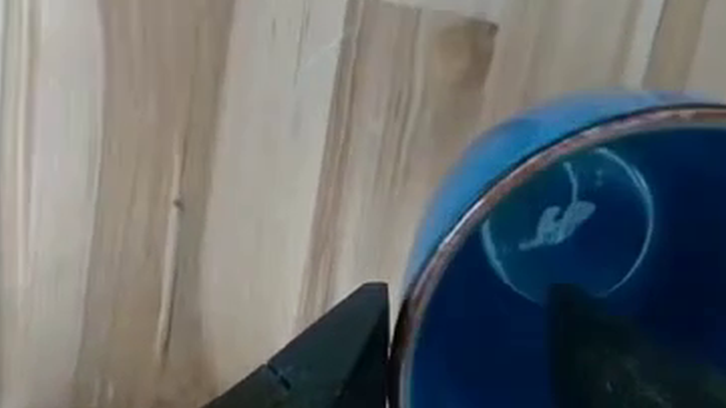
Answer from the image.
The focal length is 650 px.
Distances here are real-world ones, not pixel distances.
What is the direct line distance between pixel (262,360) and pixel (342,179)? About 0.067 meters
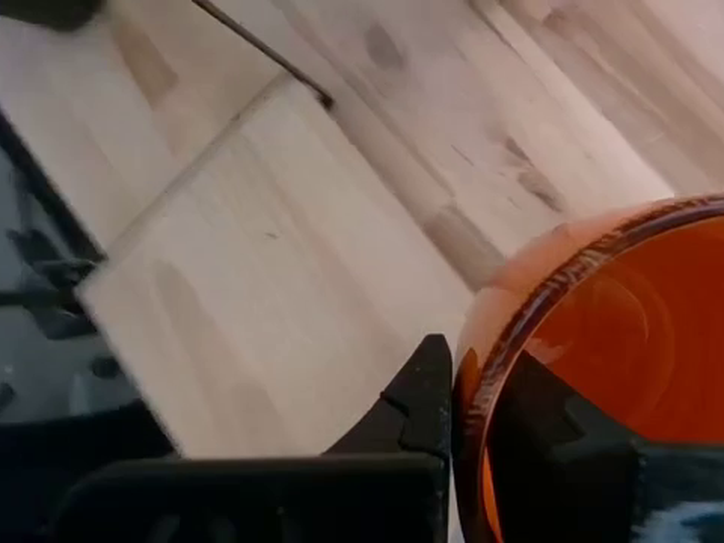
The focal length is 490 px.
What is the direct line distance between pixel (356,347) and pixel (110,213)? About 0.228 meters
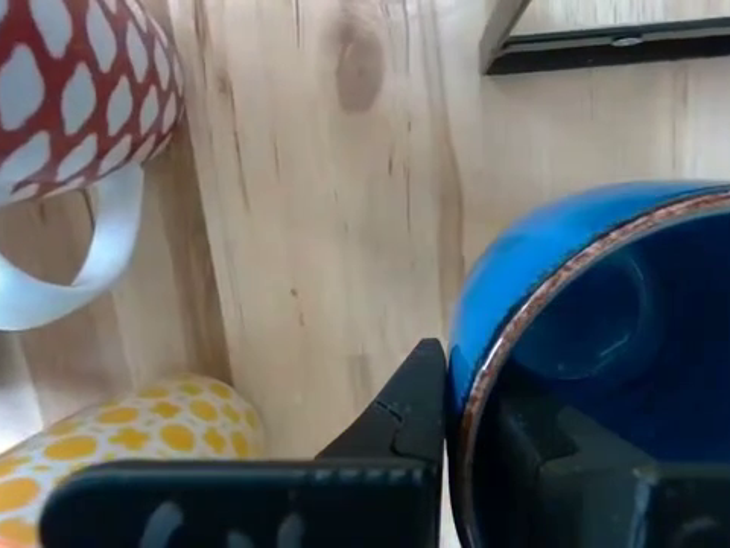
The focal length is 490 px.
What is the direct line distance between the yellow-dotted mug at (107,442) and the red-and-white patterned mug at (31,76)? About 0.094 meters
